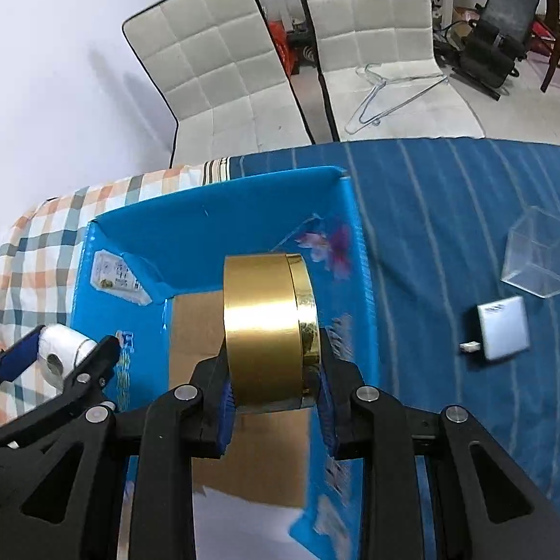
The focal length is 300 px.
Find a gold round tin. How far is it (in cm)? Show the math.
Location: (268, 328)
Endpoints: (224, 336), (318, 329)
Span in the image = √((318 − 224)² + (336 − 329)²) = 94 px
Real span ≈ 3.1 cm
Distance = focal length × real span ÷ span in the image = 300 × 3.1 ÷ 94 = 9.9 cm
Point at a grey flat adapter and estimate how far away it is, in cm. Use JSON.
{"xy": [503, 328], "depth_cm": 20.9}
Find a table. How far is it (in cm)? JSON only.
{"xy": [447, 201], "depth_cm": 28.3}
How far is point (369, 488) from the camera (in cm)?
4.6
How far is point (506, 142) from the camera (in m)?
0.28
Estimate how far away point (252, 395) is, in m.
0.10
